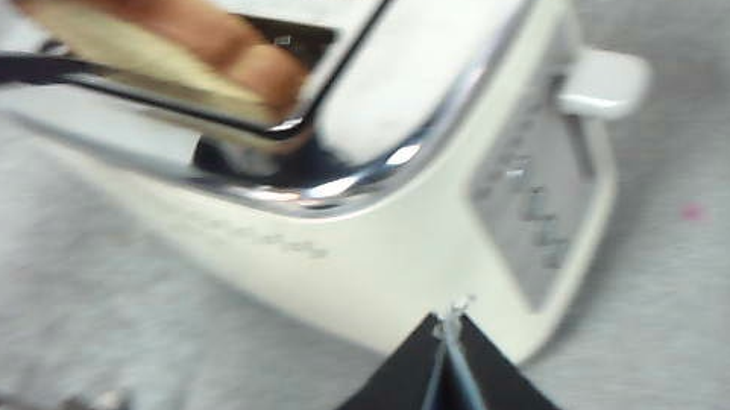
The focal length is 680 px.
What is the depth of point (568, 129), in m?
0.28
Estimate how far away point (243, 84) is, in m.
0.23
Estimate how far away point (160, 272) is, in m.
0.46
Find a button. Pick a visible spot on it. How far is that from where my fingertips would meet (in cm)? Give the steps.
Where the fingertips would meet: at (457, 325), depth: about 13.4 cm
Button: at (607, 82), depth: about 25.5 cm
Ahead = object depth - fingertip depth = 25.5 - 13.4 = 12.1 cm
Right of the fingertips: about 5.6 cm
Down from the fingertips: about -6.7 cm
Total distance = sqrt(ahead^2 + right^2 + down^2) = sqrt(12.1^2 + 5.6^2 + (-6.7)^2) = 14.9 cm
